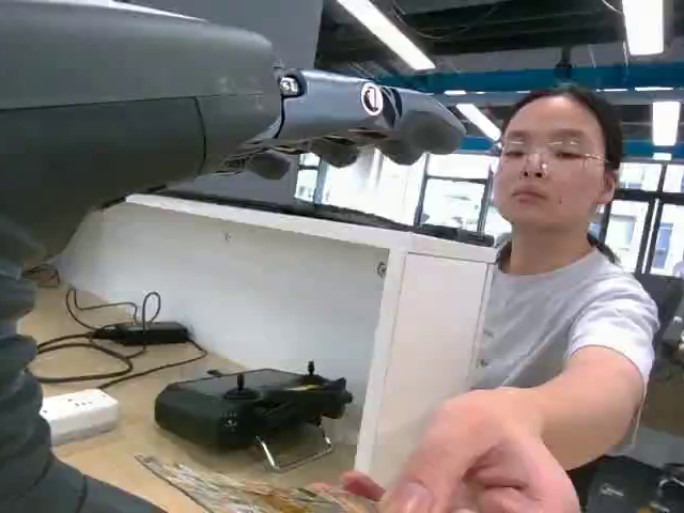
Taking depth into account, the spot at (187, 414) and the spot at (197, 325) are 13.8 inches apart.
Of the spot at (190, 398) and the spot at (197, 325), the one farther from the camera is the spot at (197, 325).
The photo places the spot at (202, 433) at a depth of 17.8 inches.
The spot at (187, 414) is at a depth of 18.4 inches.
The z-distance from the camera to the spot at (310, 42) is 18.3 inches.
As the crow flies, the spot at (310, 42) to the spot at (190, 398) is 15.1 inches.
